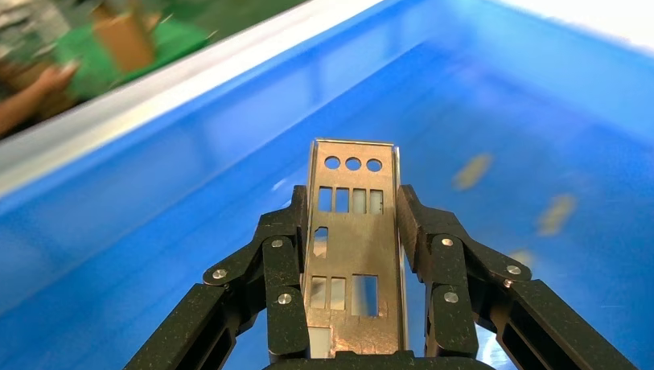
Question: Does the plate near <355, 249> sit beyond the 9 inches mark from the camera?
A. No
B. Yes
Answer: A

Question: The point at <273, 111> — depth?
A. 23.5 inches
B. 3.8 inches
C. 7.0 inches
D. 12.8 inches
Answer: D

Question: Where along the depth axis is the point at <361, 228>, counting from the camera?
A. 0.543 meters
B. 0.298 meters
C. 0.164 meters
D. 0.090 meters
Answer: C

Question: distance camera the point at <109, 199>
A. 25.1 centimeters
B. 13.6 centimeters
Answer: A

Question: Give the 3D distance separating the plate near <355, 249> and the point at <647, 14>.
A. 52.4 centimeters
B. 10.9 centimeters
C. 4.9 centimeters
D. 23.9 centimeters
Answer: A

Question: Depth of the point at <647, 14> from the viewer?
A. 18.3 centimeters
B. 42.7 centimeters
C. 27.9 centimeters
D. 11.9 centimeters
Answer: B

